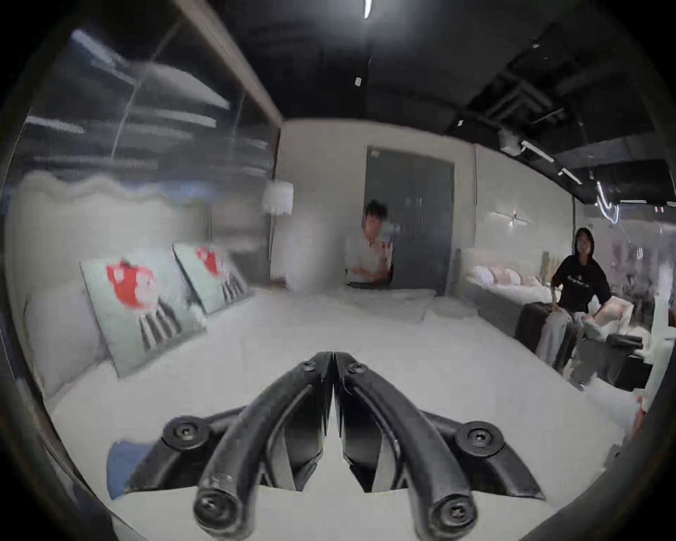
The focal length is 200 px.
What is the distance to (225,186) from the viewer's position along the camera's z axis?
1615 mm

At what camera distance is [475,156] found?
8.390 ft

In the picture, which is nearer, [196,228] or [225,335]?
[225,335]

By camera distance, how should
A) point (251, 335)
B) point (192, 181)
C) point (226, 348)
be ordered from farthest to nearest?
1. point (192, 181)
2. point (251, 335)
3. point (226, 348)

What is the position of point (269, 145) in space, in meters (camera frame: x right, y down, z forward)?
(-0.999, -1.793, 2.416)

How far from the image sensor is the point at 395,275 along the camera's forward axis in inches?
116.19

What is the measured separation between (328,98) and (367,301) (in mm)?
3336

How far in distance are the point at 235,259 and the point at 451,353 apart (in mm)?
2044

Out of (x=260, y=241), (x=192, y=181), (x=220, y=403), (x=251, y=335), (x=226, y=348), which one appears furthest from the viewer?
(x=260, y=241)

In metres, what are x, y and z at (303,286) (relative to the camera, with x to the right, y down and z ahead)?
(-0.523, 0.245, 2.958)

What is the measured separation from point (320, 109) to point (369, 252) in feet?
8.796

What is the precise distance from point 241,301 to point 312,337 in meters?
0.553

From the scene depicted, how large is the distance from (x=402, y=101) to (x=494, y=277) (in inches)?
106.84

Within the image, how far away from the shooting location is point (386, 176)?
2.727 meters

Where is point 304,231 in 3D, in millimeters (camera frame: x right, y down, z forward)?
(-505, -559, 2863)

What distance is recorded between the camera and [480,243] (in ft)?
9.136

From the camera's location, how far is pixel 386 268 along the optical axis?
1712mm

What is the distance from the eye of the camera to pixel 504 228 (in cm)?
270.6

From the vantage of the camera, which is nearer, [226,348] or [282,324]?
[226,348]

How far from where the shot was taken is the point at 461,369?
53.9 cm

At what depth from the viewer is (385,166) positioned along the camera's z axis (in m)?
2.700

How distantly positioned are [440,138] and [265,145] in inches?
107.58
